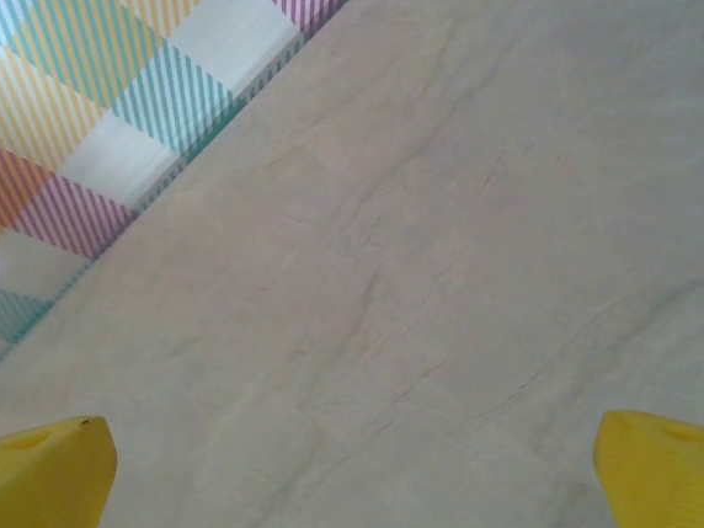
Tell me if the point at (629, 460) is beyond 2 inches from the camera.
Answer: Yep
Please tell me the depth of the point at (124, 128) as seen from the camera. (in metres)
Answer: 0.452
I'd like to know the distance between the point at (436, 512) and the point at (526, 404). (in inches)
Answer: 2.6
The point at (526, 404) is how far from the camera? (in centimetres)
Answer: 22.0
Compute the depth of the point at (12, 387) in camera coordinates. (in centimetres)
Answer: 53.3
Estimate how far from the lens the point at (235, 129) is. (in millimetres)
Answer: 445
